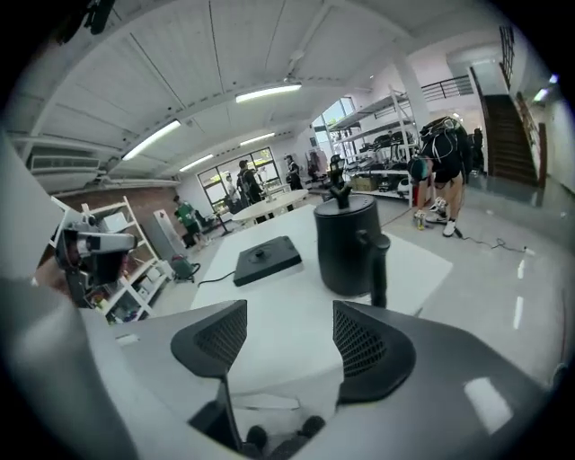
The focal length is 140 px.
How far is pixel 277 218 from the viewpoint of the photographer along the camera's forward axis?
829mm

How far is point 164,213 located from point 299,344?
4536 mm

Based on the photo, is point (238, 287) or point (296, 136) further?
point (296, 136)

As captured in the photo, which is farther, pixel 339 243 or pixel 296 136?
pixel 296 136

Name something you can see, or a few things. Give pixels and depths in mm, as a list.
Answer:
- kettle (347, 242): 183 mm

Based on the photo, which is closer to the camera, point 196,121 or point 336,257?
point 336,257

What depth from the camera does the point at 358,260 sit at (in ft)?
0.615

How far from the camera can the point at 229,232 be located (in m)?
4.112

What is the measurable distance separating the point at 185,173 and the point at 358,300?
6.480 metres

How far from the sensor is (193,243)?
4.418 meters

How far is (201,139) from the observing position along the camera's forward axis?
294.2cm

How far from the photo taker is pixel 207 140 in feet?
10.329

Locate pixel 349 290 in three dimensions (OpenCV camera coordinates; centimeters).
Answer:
(10.7, 9.8, 21.5)

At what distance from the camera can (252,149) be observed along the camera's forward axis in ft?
15.702

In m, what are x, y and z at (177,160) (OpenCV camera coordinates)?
(-3.341, -2.237, 3.146)

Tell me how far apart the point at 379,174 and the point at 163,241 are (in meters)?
5.467

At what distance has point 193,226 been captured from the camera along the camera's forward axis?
3.424 m

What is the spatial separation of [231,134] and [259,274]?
462.3 cm
